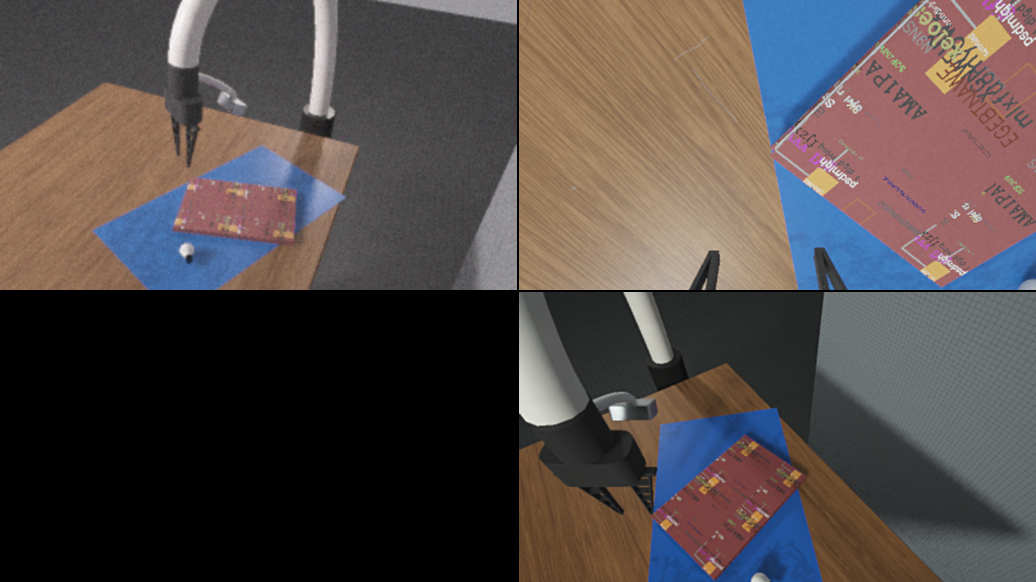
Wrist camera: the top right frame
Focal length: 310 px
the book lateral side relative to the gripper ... Right.
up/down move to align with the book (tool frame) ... Up: 0.052 m.
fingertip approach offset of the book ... 0.044 m.
